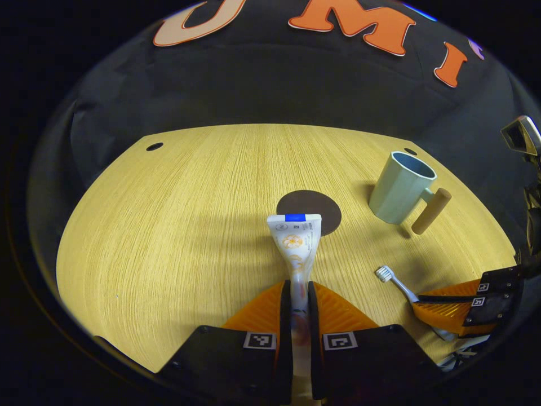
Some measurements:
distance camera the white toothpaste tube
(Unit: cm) ~13.3 centimetres
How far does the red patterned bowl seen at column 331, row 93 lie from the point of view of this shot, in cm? Can't see any red patterned bowl
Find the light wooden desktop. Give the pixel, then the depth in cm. column 174, row 225, 22.4 centimetres
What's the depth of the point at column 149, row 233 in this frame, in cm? ~21.3 centimetres
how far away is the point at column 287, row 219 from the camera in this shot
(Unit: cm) ~13.7 centimetres
